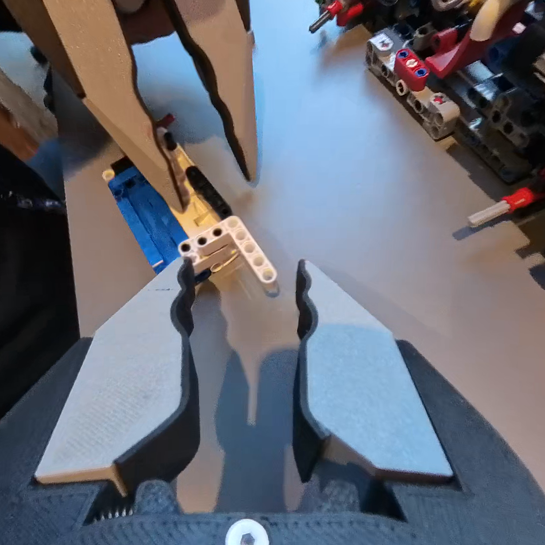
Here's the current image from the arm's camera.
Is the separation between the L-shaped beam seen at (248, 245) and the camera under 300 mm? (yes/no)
yes
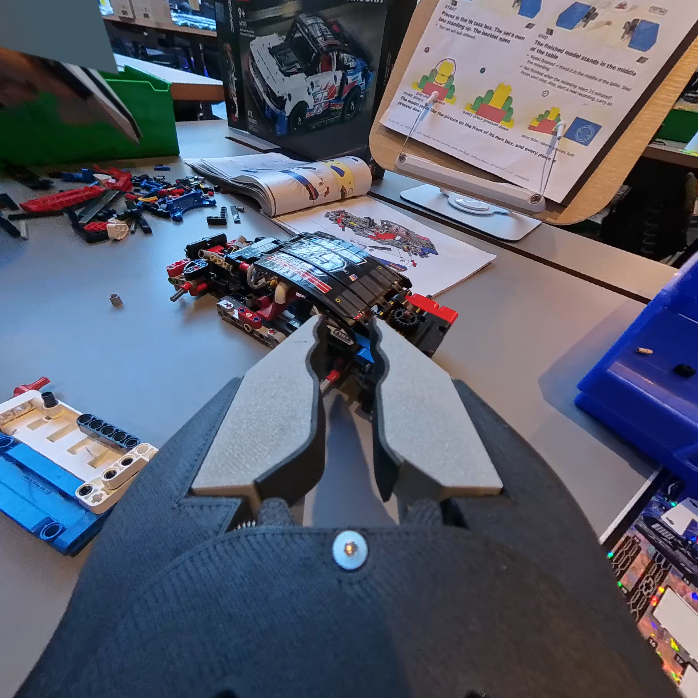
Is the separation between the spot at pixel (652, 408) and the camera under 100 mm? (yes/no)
no
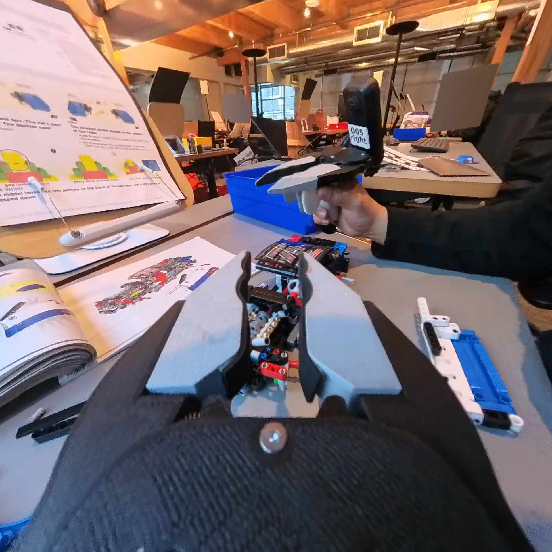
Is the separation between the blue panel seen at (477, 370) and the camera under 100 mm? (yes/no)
no
